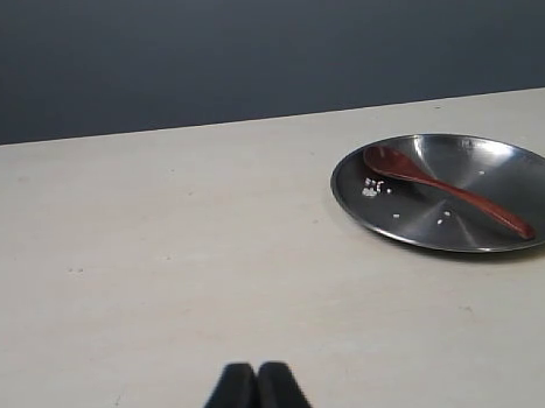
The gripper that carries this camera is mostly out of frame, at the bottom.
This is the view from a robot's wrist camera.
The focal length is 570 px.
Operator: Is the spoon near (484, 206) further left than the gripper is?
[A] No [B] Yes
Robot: A
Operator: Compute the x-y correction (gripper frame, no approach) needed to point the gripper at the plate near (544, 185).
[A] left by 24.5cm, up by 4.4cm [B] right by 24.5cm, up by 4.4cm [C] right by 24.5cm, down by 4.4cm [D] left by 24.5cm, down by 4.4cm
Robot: C
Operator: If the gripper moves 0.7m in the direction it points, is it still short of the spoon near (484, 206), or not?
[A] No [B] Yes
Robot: A
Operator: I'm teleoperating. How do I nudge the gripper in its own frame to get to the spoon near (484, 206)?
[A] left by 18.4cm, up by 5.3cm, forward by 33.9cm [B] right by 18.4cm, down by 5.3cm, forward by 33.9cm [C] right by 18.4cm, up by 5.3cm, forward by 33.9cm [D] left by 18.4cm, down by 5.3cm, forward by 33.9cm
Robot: B
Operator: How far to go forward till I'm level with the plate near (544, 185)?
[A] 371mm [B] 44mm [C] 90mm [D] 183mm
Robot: A
